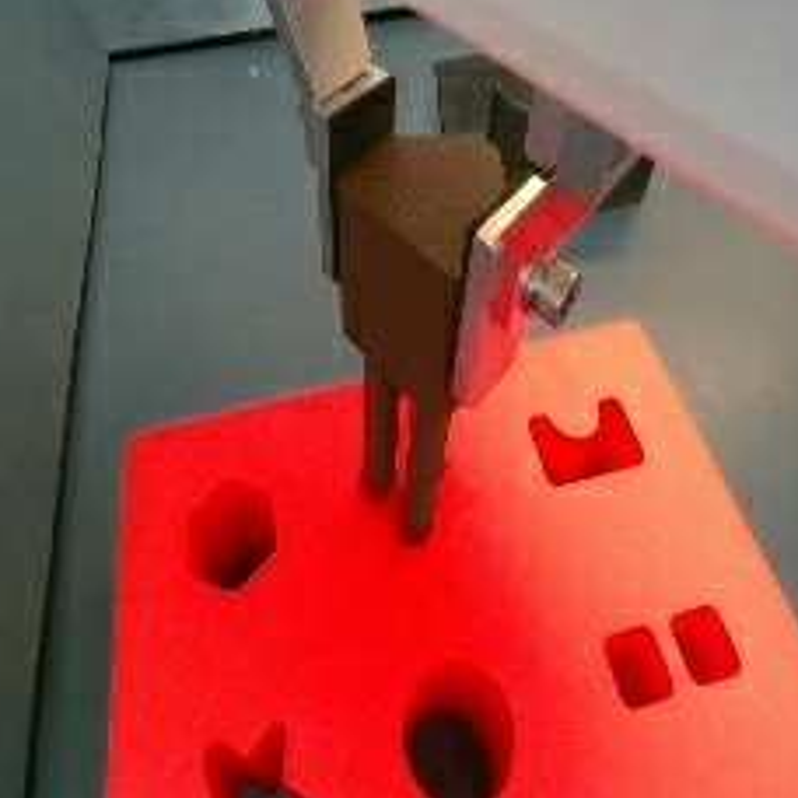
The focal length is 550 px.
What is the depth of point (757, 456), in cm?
27.8
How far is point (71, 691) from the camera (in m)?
0.226
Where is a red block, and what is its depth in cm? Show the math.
Position in the image: (628, 670)
Endpoints: (120, 593), (778, 593)
Size in pixels = 778 - 120 = 658 px
Actual size ~ 23.3 cm
Depth = focal length * actual size / size in pixels = 550 * 23.3 / 658 = 19.5 cm
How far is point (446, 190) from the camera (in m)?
0.133
